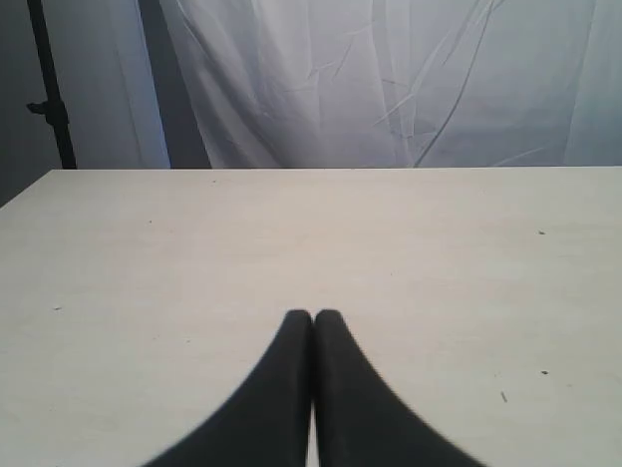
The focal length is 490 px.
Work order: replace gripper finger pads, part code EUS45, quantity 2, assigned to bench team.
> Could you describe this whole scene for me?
A wide, pale table with a few small dark marks fills most of the view, and nothing is sitting on it. Dark gripper fingers come up from the bottom edge, close together. Behind the table hangs a creased whitish-grey sheet, with a dark pole at the upper left.
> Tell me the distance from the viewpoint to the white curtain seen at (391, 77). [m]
0.748 metres
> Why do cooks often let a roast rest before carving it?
Resting helps the meat hold on to its juices, so less runs out when it is sliced.
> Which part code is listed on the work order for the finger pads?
Part code EUS45
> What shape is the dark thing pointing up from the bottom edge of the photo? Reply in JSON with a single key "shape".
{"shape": "triangular, tapering upward to two blunt tips side by side"}
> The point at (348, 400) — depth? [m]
0.079 metres
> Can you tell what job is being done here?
No task is clearly under way, as the gripper is just facing a bare tabletop.
